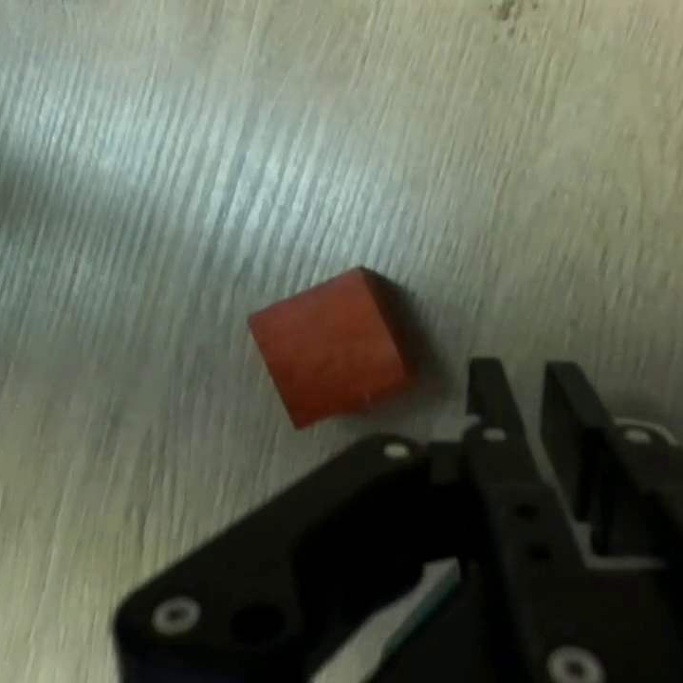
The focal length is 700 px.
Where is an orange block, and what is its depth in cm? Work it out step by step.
Pixel: (323, 333)
Opposite edges: (309, 289), (362, 410)
Apparent size = √((362 − 309)² + (410 − 289)²) = 132 px
Physical size ≈ 3.9 cm
Depth = focal length × physical size / apparent size = 700 × 3.9 / 132 = 20.7 cm
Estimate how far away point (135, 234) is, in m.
0.248
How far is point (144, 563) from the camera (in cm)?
25.6
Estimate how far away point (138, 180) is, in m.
0.247
